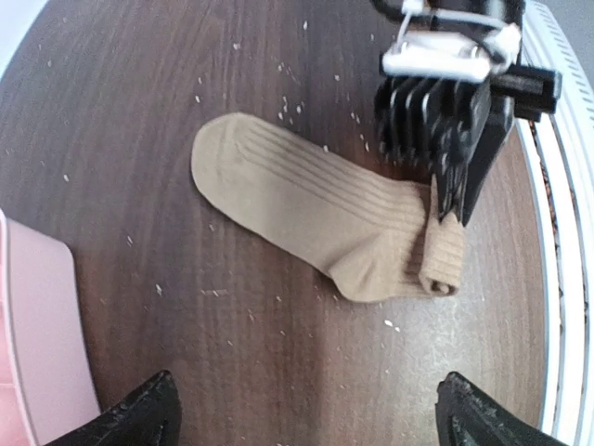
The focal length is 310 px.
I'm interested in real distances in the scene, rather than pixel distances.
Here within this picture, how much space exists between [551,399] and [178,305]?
28.9cm

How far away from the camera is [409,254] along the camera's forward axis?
0.197 m

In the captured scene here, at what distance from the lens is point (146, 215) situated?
0.220 m

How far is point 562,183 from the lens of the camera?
200 mm

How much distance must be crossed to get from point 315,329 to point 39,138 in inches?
14.10

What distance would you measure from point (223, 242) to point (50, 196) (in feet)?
0.653

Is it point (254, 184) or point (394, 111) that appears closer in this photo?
point (394, 111)

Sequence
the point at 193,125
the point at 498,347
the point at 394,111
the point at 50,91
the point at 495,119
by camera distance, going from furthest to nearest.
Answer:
the point at 50,91
the point at 193,125
the point at 498,347
the point at 495,119
the point at 394,111

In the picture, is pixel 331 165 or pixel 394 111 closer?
pixel 394 111

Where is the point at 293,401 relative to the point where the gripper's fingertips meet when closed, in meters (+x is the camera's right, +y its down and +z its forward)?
(-0.008, 0.057, 0.090)

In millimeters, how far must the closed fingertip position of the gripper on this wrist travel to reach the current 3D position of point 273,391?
107

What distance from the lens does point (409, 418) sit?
0.174m

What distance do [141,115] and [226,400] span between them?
0.807 ft

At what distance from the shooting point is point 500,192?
204 millimetres

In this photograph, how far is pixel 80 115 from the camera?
255mm

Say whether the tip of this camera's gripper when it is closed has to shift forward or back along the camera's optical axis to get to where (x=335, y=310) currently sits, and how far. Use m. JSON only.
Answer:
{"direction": "forward", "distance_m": 0.102}

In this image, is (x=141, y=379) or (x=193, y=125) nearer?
(x=141, y=379)

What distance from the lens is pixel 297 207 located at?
0.210 meters

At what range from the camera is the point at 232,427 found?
0.593 ft

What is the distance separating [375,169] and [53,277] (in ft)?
0.807

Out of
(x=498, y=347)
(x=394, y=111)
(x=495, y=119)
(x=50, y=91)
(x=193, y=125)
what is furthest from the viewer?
(x=50, y=91)

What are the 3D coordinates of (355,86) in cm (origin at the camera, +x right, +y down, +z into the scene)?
(4.0, -11.7, 23.2)

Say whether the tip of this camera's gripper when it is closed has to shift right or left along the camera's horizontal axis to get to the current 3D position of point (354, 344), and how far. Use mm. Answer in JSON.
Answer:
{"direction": "right", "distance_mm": 30}

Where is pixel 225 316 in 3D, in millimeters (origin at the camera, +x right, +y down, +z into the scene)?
(-53, 56, 199)

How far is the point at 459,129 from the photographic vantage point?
0.078 m

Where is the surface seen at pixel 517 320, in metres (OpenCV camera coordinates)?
(0.151, 0.063, 0.182)

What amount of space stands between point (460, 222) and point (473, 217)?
0.034 metres
